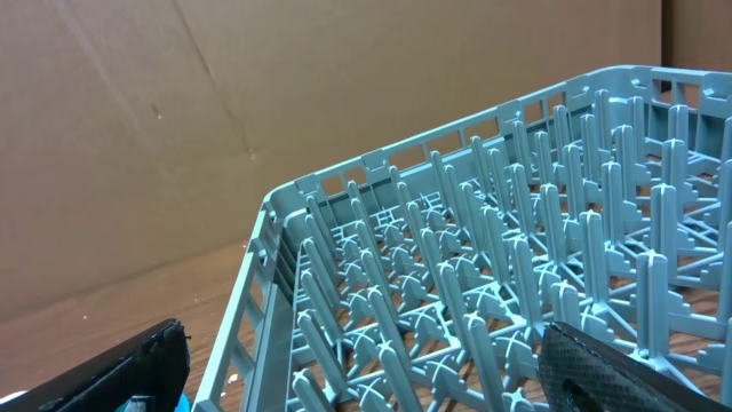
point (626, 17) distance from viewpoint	54.6 cm
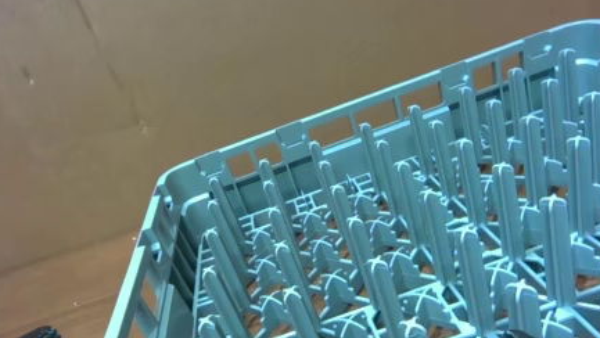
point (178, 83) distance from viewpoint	57.4 cm
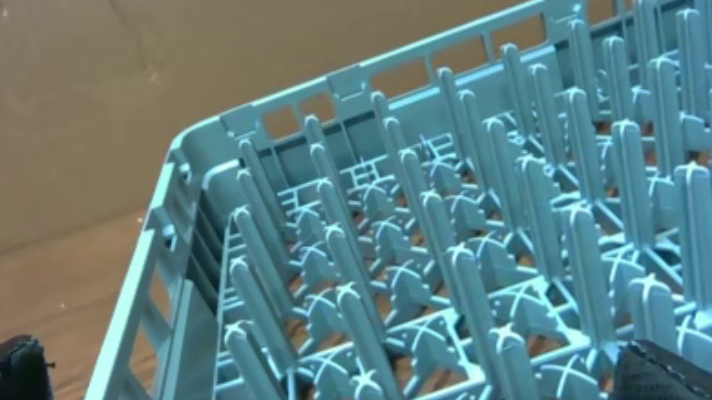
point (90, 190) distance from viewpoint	63.5 cm
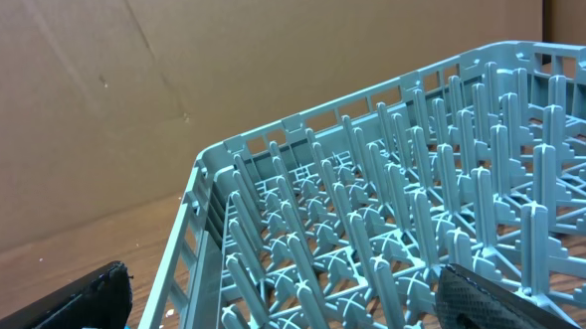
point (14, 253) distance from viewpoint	64.9 cm
